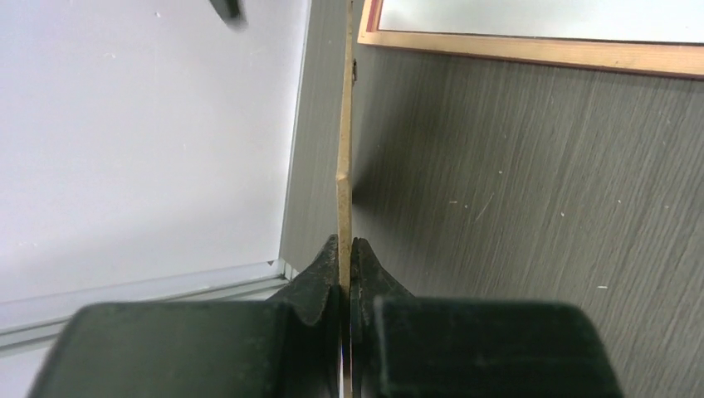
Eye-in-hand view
the spot at (227, 203) distance to camera: 67.1 centimetres
line length the spot at (31, 42) to the spot at (227, 203): 34.7 centimetres
the spot at (414, 147) to the spot at (309, 196) dist: 26.0 centimetres
closer to camera (the spot at (654, 239) vs the spot at (432, 196)): the spot at (654, 239)
the spot at (254, 190) distance from lens: 69.6 centimetres
lens-to-spot at (414, 147) distance: 46.0 centimetres
